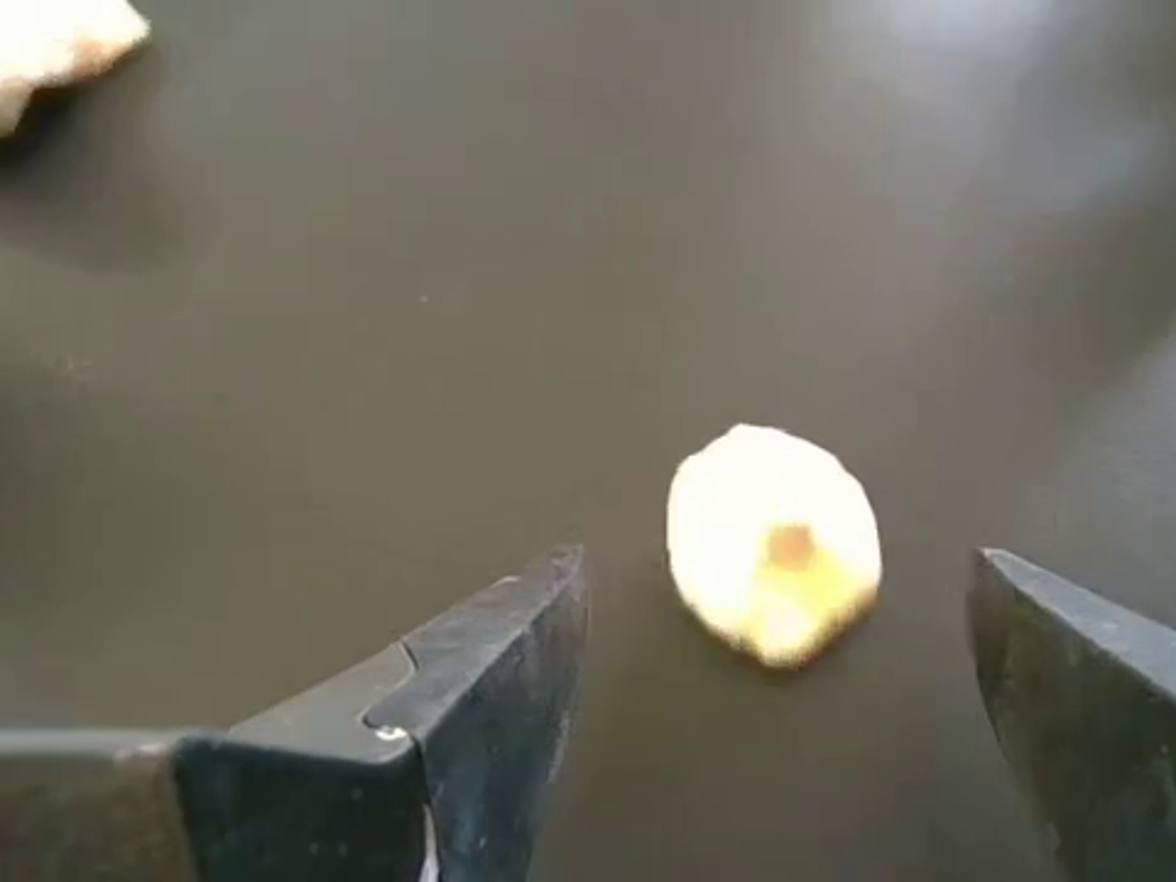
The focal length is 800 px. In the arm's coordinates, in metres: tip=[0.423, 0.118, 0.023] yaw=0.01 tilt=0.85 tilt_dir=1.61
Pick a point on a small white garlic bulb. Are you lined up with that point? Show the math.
Small white garlic bulb: at (772, 545)
Where the gripper would land if lowered straight down: (775, 634)
Error right in the picture ≈ 0.000 m
Error up in the picture ≈ 0.014 m
Picture right, in the arm's axes = (cos(yaw), sin(yaw)) = (cos(0.01), sin(0.01)) = (1.000, 0.010)
Picture up, in the arm's axes = (-sin(yaw), cos(yaw)) = (-0.010, 1.000)
Move = error right × picture right + error up × picture up = 0.000 × (1.000, 0.010) + 0.014 × (-0.010, 1.000) = (0.000, 0.014) m
Target = tip + move = (0.423, 0.118) + (0.000, 0.014) = (0.423, 0.132) m
Distance to move = √(0.000² + 0.014²) = 0.014 m
Lined up (within 0.02 m)? 0.014 < 0.02, so yes
